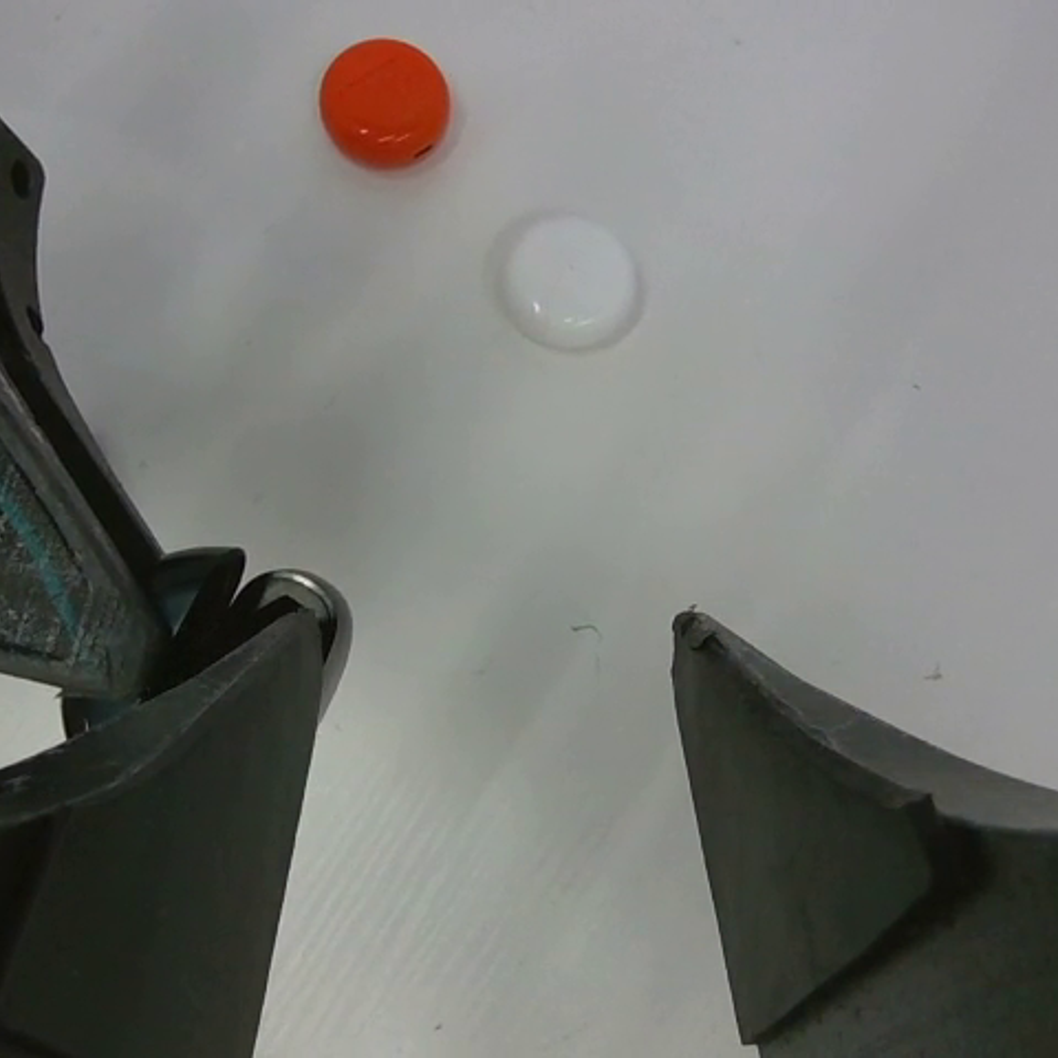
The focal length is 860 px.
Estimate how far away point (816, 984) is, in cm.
8.3
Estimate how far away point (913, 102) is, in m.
0.347
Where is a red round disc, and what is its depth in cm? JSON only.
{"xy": [386, 100], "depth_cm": 31.7}
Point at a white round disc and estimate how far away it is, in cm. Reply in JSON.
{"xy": [569, 281], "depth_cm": 30.6}
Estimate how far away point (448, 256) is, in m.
0.324
